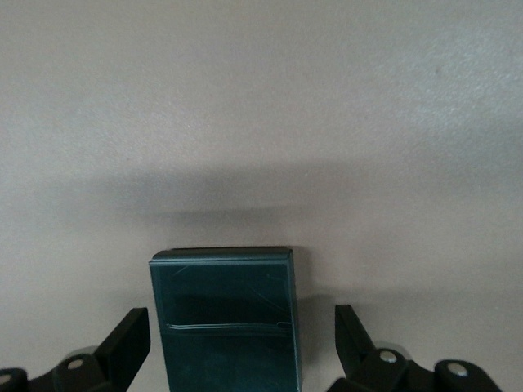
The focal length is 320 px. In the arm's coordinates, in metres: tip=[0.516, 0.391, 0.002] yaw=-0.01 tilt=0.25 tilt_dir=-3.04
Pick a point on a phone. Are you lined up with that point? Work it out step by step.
Phone: pixel (225, 318)
Going straight down, the gripper lands at: (242, 312)
Offset right in the image ≈ -0.002 m
Offset up in the image ≈ 0.007 m
Image right, in the arm's axes = (cos(yaw), sin(yaw)) = (cos(-0.01), sin(-0.01)) = (1.000, -0.010)
Image up, in the arm's axes = (-sin(yaw), cos(yaw)) = (0.010, 1.000)
Move = offset right × image right + offset up × image up = -0.002 × (1.000, -0.010) + 0.007 × (0.010, 1.000) = (-0.002, 0.007) m
New position = tip + move = (0.516, 0.391) + (-0.002, 0.007) = (0.514, 0.398) m
Length of the move = √((-0.002)² + 0.007²) = 0.007 m
Lined up (within 0.02 m)? 0.007 < 0.02, so yes
